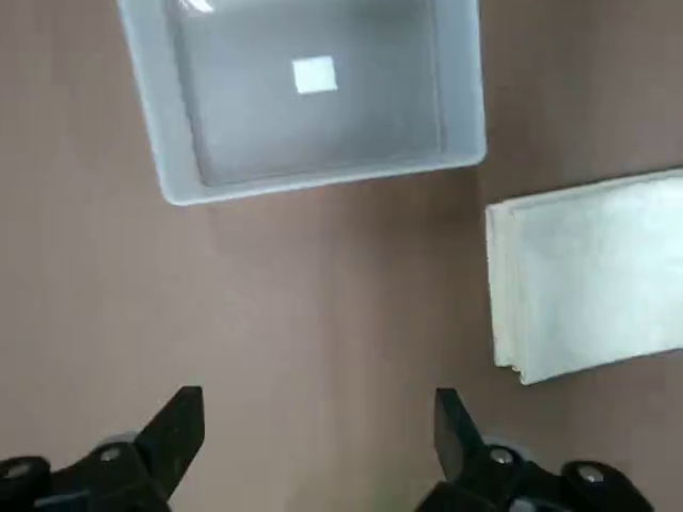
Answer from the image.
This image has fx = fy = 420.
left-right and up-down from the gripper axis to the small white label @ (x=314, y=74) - 0.031 m to the left / 0.225 m up
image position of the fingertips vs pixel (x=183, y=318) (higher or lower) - lower
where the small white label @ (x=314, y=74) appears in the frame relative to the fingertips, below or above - above
